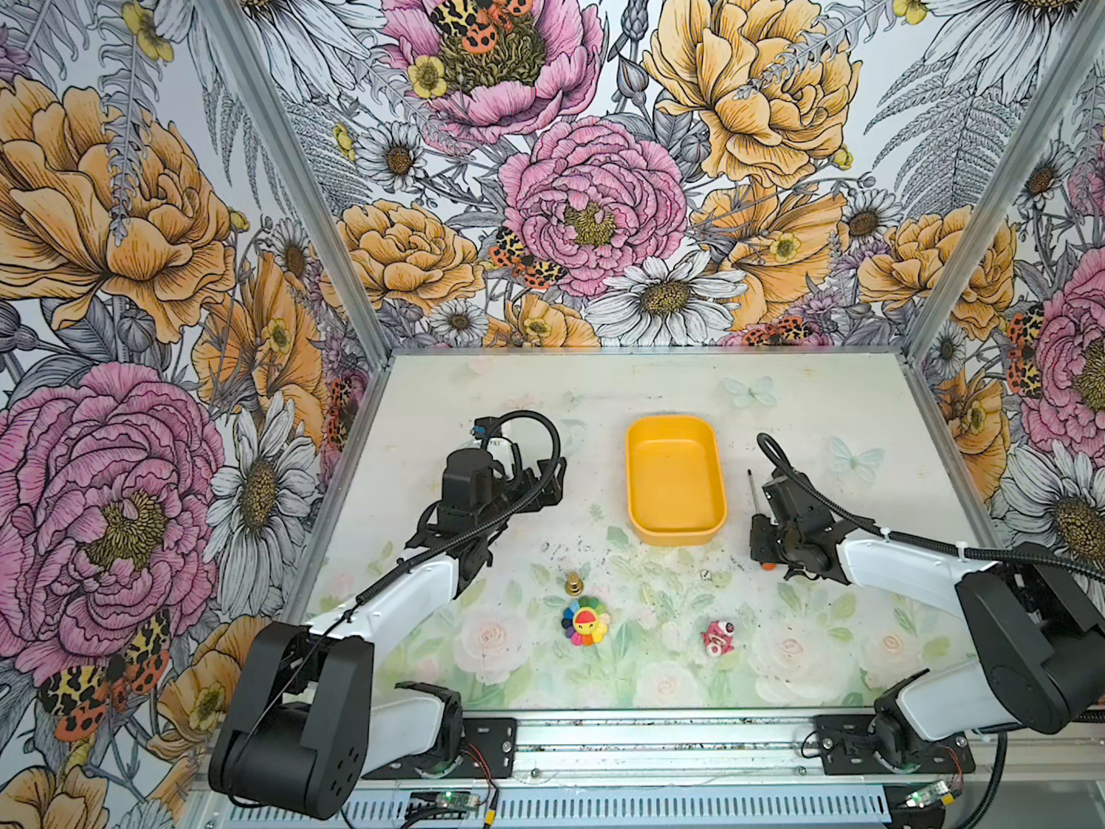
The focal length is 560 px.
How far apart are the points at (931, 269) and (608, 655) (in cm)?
95.6
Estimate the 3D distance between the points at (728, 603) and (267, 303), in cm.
87.0
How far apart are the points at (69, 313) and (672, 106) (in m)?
0.810
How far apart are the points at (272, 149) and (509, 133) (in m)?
0.375
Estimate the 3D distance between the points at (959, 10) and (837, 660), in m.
0.949
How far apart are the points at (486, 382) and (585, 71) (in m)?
0.617
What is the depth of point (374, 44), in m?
0.818
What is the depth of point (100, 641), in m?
0.605
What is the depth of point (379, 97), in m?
0.872
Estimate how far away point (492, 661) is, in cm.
83.1
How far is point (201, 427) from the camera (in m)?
0.746
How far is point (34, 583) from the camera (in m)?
0.539
